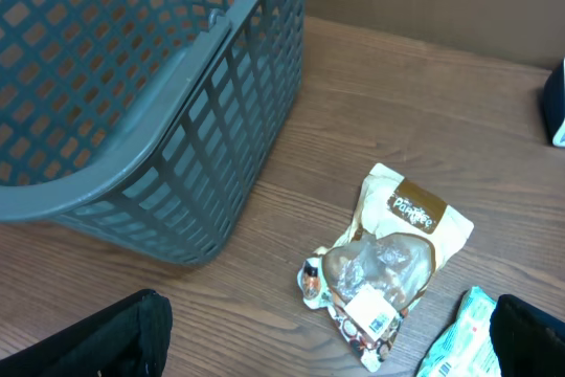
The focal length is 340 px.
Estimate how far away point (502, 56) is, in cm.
60.7
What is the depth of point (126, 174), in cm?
20.1
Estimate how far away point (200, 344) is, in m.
0.39
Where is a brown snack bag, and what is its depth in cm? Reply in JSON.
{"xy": [364, 278], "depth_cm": 38.8}
